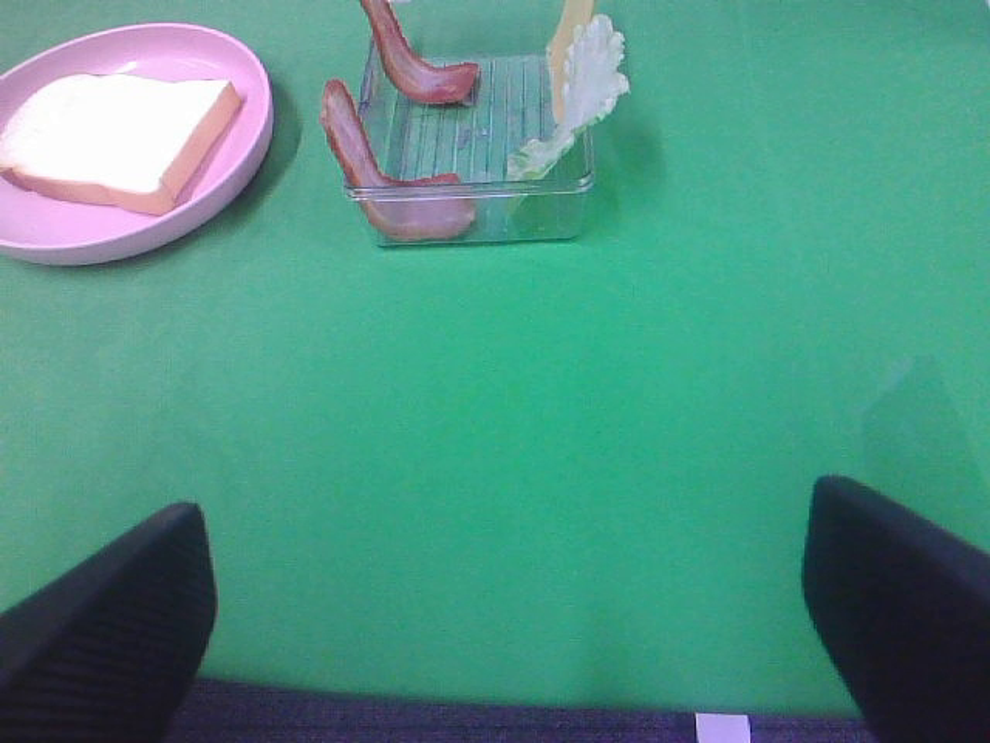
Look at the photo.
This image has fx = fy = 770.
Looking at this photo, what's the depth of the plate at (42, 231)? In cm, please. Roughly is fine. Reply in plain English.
The plate sits about 46 centimeters away.
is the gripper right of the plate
yes
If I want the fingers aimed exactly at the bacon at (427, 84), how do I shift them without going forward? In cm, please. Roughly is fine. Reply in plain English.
About 4 centimeters left and 5 centimeters up.
